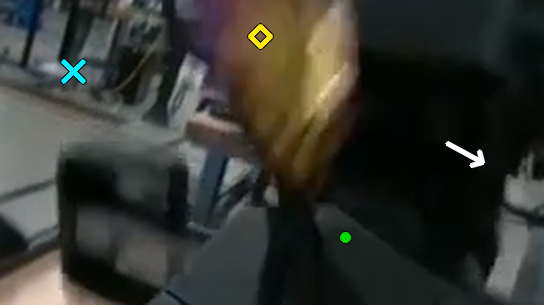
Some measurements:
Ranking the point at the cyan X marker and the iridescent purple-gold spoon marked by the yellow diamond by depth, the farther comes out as the point at the cyan X marker.
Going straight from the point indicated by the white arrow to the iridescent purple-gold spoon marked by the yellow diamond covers 4 inches.
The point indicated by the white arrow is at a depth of 7 inches.
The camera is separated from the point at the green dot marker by 4 inches.
